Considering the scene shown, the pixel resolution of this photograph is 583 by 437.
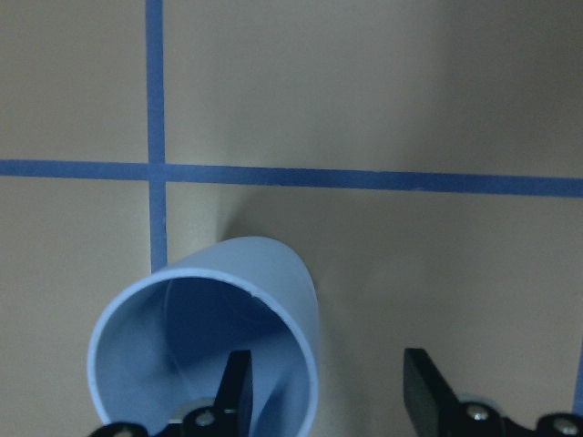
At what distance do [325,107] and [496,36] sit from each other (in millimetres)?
88

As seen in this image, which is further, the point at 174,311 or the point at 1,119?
the point at 1,119

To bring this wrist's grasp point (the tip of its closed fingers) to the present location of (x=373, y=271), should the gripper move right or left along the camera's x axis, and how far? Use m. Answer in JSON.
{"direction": "right", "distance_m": 0.031}

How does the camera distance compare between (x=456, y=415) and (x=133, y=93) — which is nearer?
(x=456, y=415)

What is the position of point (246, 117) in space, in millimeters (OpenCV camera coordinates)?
(-26, -53, 223)

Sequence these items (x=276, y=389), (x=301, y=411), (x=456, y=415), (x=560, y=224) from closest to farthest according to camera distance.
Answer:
(x=456, y=415) < (x=301, y=411) < (x=276, y=389) < (x=560, y=224)

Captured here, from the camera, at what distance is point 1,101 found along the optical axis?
0.782 feet

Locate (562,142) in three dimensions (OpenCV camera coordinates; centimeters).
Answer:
(13.2, -3.7, 20.7)

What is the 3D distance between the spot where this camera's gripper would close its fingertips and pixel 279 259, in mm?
53

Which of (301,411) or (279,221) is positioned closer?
(301,411)

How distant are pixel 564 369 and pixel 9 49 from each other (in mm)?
351

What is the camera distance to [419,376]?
0.133 m

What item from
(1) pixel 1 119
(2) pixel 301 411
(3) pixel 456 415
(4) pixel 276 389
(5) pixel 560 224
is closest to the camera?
(3) pixel 456 415

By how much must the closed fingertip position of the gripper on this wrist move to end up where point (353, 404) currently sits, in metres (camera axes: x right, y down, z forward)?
(0.022, 0.050, 0.084)

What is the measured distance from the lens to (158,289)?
17.8cm

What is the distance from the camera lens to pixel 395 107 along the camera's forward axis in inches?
8.40

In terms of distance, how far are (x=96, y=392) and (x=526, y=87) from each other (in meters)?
0.227

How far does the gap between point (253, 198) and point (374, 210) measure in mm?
66

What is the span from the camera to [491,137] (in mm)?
210

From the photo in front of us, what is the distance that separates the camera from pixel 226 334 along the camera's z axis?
221mm

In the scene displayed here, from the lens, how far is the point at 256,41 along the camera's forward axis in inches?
8.49

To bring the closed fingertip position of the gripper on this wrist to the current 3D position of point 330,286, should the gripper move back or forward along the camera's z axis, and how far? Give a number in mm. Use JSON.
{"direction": "forward", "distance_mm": 73}

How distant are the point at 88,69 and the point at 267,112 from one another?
0.101m

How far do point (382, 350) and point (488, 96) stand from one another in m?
0.145

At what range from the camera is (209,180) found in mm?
231

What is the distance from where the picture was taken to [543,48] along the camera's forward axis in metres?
0.201

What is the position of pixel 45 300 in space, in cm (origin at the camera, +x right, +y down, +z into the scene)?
(-15.3, 5.1, 25.7)
